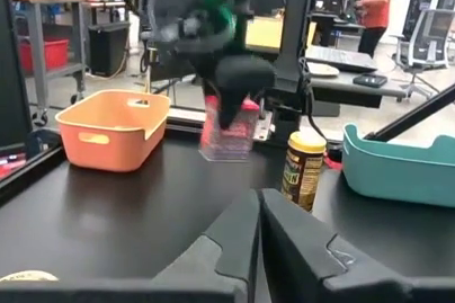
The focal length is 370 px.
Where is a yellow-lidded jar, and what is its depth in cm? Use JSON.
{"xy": [306, 143], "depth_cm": 47.7}
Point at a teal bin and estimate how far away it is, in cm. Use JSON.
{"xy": [431, 175], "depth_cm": 52.9}
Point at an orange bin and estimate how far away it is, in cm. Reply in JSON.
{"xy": [101, 136], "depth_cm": 54.1}
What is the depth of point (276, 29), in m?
1.075
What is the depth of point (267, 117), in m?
0.810
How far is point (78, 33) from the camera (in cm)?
326.6
